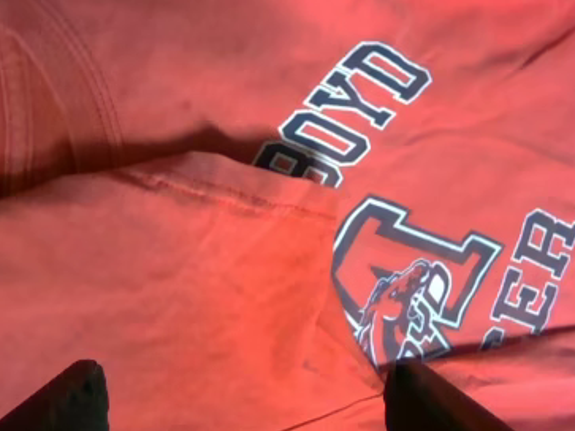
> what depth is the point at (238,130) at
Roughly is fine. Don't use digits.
two hundred twenty-six millimetres
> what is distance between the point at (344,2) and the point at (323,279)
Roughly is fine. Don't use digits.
one hundred twenty-eight millimetres
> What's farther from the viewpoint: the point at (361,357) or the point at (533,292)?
the point at (533,292)
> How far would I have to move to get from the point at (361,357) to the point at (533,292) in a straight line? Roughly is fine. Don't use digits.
one hundred twenty-six millimetres
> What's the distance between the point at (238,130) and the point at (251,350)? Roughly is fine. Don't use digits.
one hundred five millimetres
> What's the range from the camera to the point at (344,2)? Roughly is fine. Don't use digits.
two hundred thirty-two millimetres
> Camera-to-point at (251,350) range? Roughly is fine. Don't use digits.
two hundred forty-eight millimetres
